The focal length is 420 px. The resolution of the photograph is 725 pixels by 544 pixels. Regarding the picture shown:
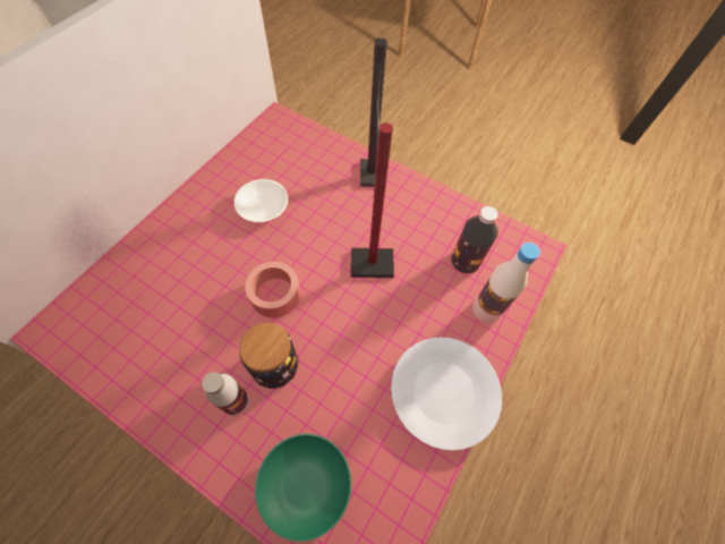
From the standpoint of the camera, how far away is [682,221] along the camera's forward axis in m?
1.797

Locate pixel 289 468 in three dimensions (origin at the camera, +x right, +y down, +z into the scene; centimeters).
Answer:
(-12.3, 33.1, 70.0)

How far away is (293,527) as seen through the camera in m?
0.649

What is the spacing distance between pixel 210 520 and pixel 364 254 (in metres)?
0.946

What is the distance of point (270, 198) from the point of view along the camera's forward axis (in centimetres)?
96.9

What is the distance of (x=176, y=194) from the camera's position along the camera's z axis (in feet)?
3.190

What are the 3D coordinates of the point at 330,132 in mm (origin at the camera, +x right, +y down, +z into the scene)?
(-84, -365, 1084)

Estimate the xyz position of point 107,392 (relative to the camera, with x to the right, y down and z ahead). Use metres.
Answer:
(-0.463, 0.219, 0.754)

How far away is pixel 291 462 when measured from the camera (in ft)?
2.311

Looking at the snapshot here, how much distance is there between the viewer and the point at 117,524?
3.963ft

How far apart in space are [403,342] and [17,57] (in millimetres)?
755

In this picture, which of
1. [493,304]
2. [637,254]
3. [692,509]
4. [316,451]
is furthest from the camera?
[637,254]

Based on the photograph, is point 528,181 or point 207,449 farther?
point 528,181

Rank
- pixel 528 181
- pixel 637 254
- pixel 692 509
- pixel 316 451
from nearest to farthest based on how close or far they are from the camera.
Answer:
pixel 316 451 < pixel 692 509 < pixel 637 254 < pixel 528 181

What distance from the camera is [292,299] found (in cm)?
81.0

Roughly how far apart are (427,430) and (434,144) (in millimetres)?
1539

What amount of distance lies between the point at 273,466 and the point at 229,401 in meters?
0.137

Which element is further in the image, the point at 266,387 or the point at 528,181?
the point at 528,181

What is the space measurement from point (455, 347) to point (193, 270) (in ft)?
1.845

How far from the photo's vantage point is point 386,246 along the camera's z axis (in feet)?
3.024

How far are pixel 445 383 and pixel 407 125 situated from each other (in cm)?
155.5

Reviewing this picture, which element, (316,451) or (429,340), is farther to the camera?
(429,340)

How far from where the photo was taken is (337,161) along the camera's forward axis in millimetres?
1036
